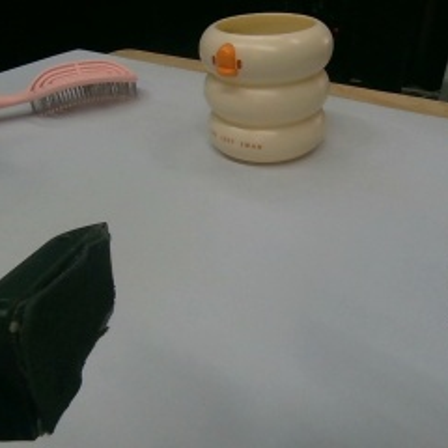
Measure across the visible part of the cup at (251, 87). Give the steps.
True span ≈ 9.5 cm
Edges: (204, 87), (327, 87)
Span in the image = 327 - 204 = 123 px
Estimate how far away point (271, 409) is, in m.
0.171
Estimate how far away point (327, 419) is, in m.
0.166
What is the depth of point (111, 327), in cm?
20.8
